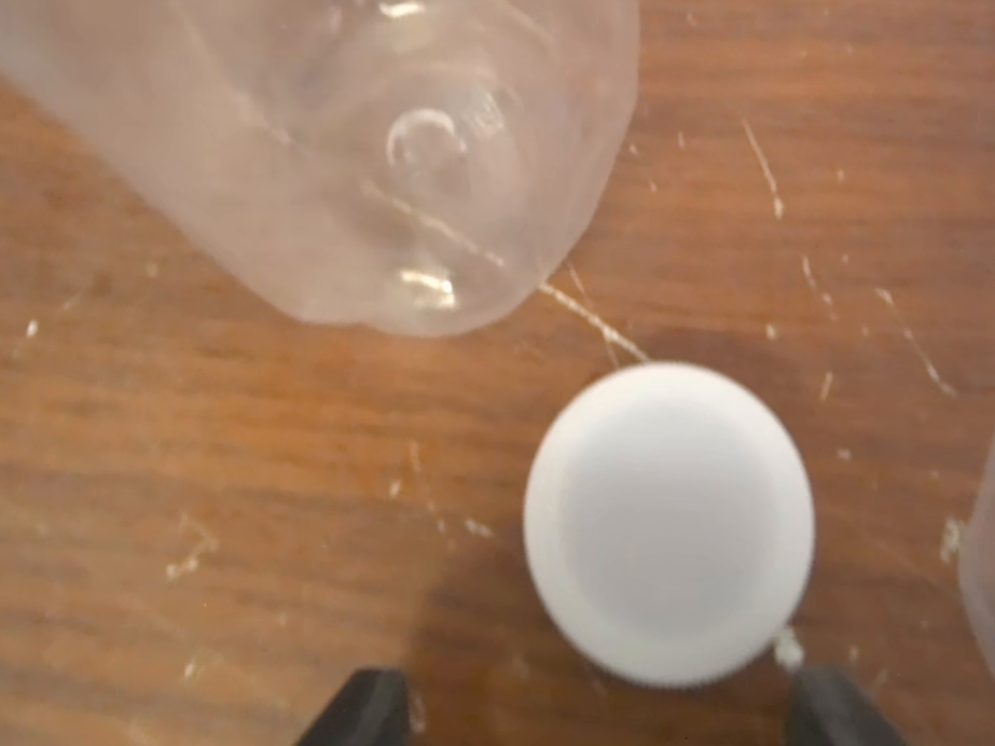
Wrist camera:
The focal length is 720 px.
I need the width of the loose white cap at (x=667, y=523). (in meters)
0.041 m
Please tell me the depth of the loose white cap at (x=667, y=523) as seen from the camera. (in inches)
4.1 in
